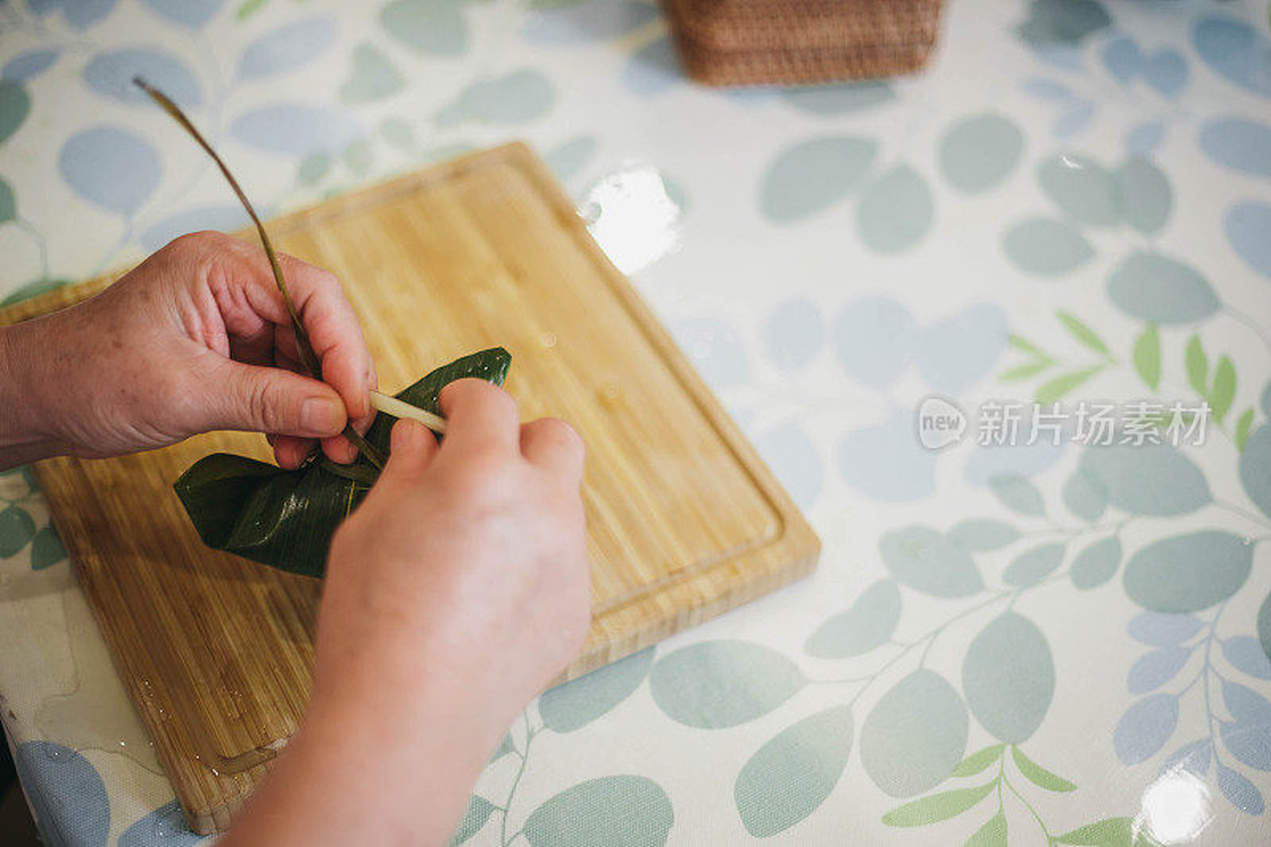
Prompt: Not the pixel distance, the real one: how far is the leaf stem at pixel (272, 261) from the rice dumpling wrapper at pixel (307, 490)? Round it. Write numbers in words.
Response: Four inches

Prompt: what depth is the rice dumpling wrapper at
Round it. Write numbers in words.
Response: Twenty-four inches

